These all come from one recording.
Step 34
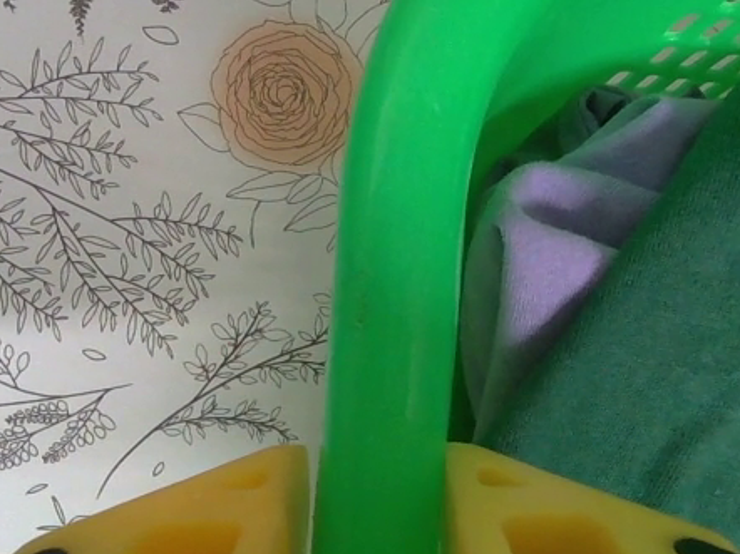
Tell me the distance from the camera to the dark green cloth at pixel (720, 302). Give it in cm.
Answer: 11.8cm
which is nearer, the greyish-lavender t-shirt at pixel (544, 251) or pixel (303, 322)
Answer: the greyish-lavender t-shirt at pixel (544, 251)
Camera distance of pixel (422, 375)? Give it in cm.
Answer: 7.9cm
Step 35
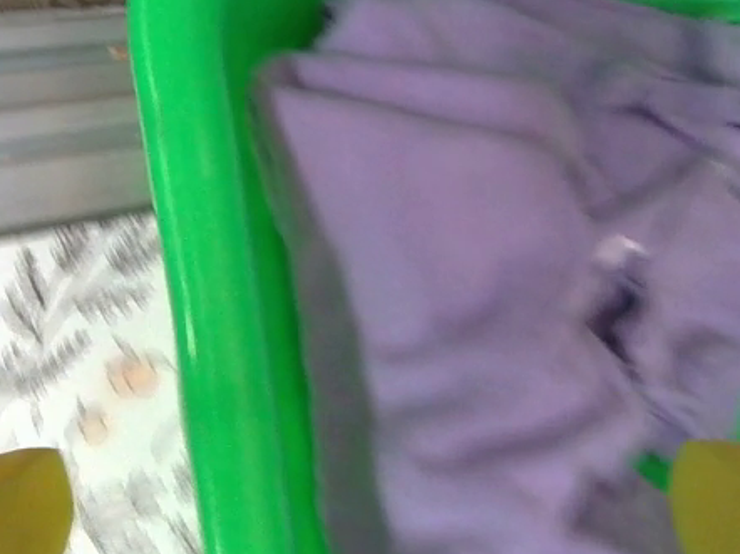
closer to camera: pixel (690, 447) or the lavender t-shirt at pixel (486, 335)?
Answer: pixel (690, 447)
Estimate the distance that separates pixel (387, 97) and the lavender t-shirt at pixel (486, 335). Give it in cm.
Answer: 7.0cm
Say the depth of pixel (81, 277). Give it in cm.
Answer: 20.1cm
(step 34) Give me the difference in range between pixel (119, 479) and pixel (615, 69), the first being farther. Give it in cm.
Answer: 3.3cm
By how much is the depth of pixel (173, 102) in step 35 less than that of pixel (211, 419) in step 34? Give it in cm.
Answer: 5.4cm
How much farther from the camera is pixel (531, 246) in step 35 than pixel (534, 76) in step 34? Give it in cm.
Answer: 5.8cm
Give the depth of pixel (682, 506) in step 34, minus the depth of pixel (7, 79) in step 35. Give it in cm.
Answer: -7.2cm
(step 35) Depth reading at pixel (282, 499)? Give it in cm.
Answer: 12.7cm
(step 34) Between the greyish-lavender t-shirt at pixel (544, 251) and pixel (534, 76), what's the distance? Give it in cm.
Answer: 4.0cm
